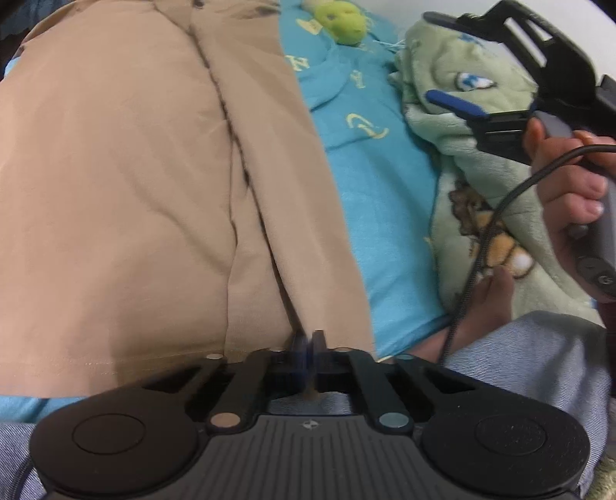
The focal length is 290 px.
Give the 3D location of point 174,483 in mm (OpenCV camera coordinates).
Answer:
(-25, 39, 38)

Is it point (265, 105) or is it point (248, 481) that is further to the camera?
point (265, 105)

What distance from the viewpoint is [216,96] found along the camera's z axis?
22.1 centimetres

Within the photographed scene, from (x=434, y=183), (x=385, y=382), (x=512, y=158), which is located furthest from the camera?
(x=434, y=183)

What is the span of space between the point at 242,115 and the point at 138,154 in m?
0.10

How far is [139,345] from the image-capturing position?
0.15 meters

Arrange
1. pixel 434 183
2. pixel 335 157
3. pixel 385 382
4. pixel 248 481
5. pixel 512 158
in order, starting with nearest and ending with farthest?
pixel 248 481
pixel 385 382
pixel 512 158
pixel 335 157
pixel 434 183

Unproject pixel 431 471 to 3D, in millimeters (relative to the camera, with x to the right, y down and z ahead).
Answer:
(24, 39, 43)

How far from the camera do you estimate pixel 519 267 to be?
28.1 centimetres

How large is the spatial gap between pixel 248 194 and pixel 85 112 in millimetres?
170

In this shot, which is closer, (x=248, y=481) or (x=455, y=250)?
(x=248, y=481)

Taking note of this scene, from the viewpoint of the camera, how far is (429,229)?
14.09 inches

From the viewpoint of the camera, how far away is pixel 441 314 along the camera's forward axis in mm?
287

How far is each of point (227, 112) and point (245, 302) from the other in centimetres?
16.7

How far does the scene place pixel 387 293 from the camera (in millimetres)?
259

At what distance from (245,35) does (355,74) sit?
0.25m

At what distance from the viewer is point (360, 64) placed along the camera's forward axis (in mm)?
487

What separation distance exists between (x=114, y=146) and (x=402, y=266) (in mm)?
283

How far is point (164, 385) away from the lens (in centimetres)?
7.7

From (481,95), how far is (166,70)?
423mm

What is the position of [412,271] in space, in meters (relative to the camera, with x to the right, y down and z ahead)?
(0.105, 0.001, 0.287)

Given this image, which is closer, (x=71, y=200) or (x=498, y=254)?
(x=71, y=200)

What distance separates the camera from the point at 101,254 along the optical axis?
14.9 cm
